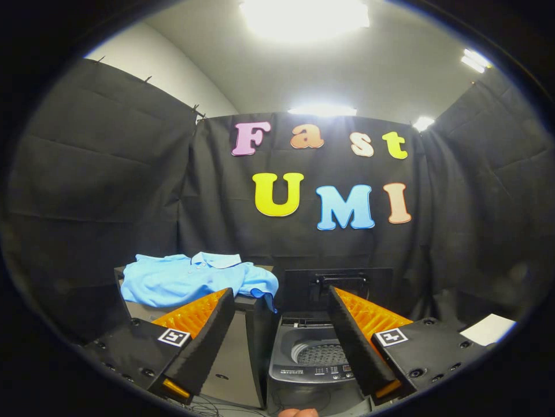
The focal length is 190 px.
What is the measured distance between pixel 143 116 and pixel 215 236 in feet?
3.25

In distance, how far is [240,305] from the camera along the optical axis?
318 millimetres

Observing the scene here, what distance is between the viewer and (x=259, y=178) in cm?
118.7

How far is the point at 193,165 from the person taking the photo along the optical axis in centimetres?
114.3

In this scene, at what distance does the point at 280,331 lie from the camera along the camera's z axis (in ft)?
1.38

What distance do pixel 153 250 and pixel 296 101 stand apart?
123.10 inches

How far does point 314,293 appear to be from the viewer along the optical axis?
19.71 inches

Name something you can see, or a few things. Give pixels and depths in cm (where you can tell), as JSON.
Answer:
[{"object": "white sheet", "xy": [487, 329]}, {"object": "dark cabinet", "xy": [234, 347]}, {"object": "light blue polo shirt", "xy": [193, 280], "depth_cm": 33.5}, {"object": "small grey top-loading washing machine", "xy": [309, 362]}]

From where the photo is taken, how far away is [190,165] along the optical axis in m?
1.15

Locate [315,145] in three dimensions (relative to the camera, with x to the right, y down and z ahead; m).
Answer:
(0.255, -0.501, 1.215)

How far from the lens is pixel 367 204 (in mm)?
1067

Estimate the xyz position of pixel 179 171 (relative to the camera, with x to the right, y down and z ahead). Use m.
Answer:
(-0.642, -0.281, 1.103)

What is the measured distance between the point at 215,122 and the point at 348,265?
1.50 meters

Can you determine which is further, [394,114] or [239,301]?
[394,114]

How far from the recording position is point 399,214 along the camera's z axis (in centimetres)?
102.1

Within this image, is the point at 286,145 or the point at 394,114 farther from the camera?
the point at 394,114

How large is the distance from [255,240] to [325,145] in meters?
0.85

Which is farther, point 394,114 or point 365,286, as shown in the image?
point 394,114
